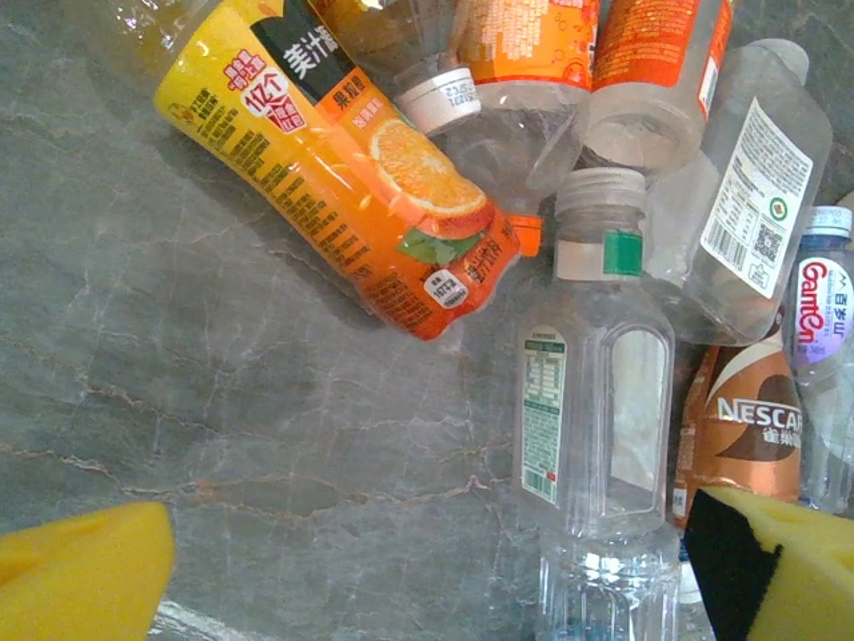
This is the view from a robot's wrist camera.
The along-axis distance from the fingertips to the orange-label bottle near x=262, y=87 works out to 10.0cm.
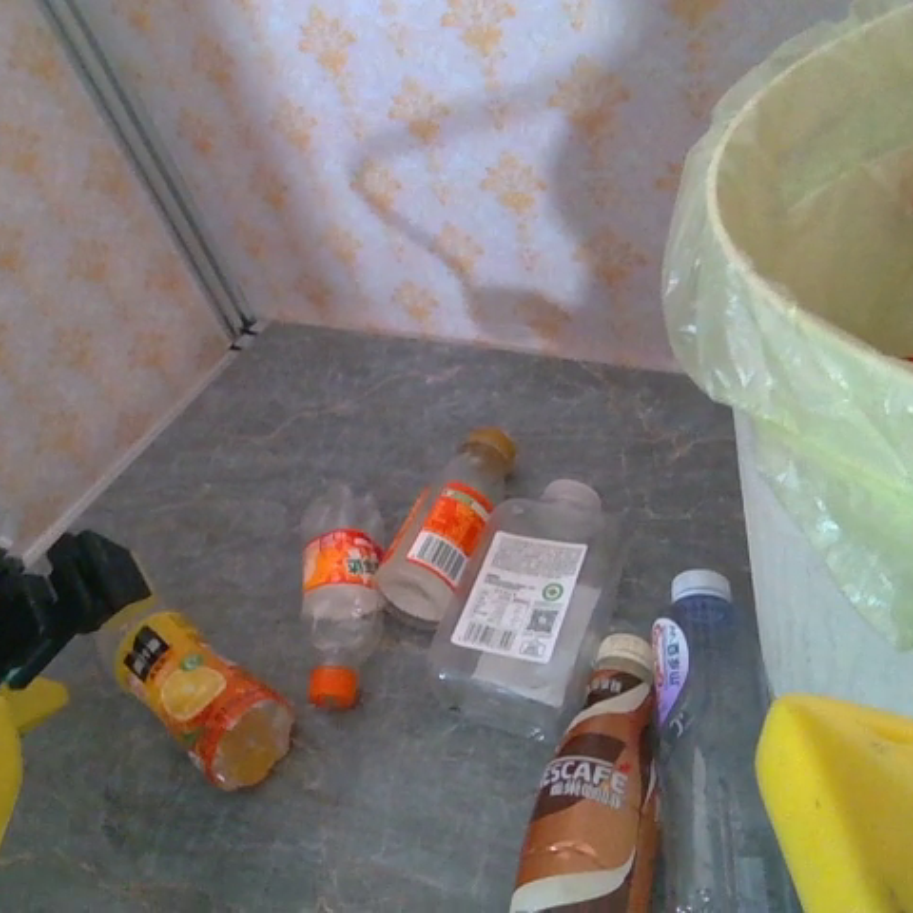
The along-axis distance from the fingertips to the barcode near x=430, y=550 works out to 33.0cm.
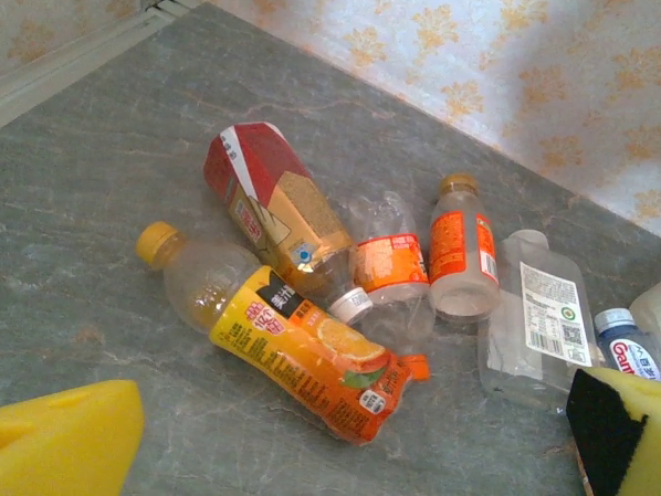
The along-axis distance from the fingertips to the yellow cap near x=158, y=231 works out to 19.7cm.
